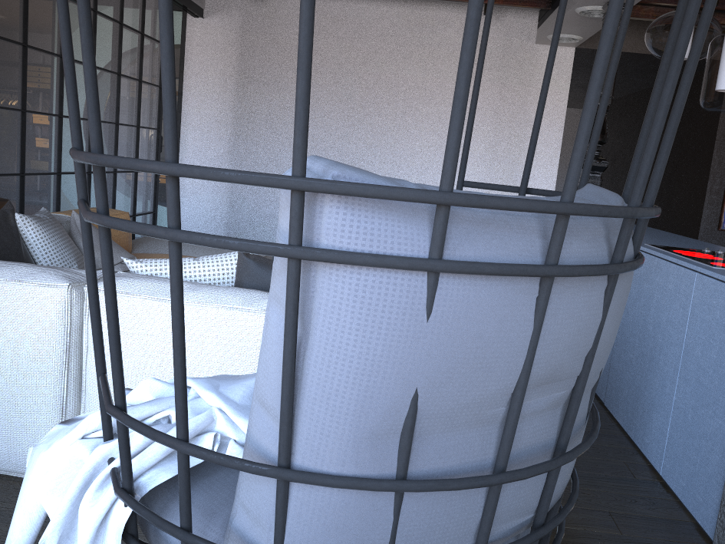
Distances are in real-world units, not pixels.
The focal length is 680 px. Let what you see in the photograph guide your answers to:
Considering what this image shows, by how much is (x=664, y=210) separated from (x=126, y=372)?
7.33 meters

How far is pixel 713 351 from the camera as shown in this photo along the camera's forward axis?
2.31 m

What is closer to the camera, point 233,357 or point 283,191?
point 283,191

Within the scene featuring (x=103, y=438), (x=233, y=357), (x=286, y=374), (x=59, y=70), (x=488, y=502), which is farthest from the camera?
(x=59, y=70)

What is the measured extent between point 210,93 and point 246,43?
633mm

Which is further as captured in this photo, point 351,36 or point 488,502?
point 351,36

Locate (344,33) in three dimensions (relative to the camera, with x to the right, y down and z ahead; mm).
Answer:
(-179, -2422, 6897)

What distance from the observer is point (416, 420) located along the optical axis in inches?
24.7

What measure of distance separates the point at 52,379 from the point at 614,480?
203 centimetres

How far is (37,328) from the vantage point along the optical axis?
208cm

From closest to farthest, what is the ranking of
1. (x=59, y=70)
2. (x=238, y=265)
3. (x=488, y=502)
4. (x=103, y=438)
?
(x=488, y=502) < (x=103, y=438) < (x=238, y=265) < (x=59, y=70)

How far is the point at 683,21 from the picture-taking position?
2.11 ft

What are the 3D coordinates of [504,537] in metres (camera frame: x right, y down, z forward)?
(0.16, 0.29, 0.75)

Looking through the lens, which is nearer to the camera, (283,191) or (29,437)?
(283,191)

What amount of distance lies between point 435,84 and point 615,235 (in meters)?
6.45

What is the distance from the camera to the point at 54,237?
307 cm

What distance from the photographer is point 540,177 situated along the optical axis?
6972mm

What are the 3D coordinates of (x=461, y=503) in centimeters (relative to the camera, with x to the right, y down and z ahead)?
(10, 23, 68)

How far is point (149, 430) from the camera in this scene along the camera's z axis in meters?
0.68

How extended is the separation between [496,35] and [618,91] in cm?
366

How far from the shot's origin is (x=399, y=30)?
6.85 m

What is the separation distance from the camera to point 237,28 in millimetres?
6967

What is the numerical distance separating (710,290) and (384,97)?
16.5 ft
